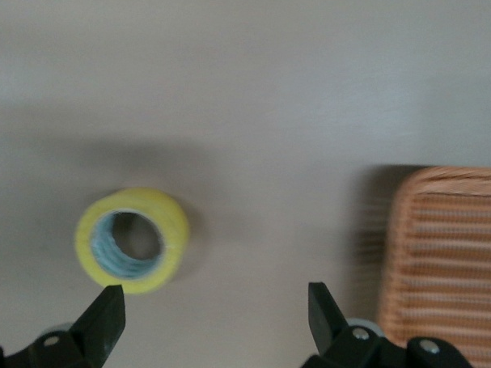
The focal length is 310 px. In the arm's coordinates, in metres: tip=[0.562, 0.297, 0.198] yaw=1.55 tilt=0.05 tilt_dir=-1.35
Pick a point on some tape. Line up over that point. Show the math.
Tape: at (108, 266)
Going straight down, the gripper lands at: (234, 205)
Gap right in the image ≈ -0.133 m
Gap up in the image ≈ -0.056 m
Image right, in the arm's axes = (cos(yaw), sin(yaw)) = (cos(1.55), sin(1.55)) = (0.021, 1.000)
Image up, in the arm's axes = (-sin(yaw), cos(yaw)) = (-1.000, 0.021)
Move = gap right × image right + gap up × image up = -0.133 × (0.021, 1.000) + (-0.056) × (-1.000, 0.021) = (0.053, -0.134) m
Target = tip + move = (0.562, 0.297) + (0.053, -0.134) = (0.615, 0.163) m
Distance to move = √(0.053² + (-0.134)²) = 0.144 m
Lined up before moving (within 0.02 m)? 0.144 ≥ 0.02, so no
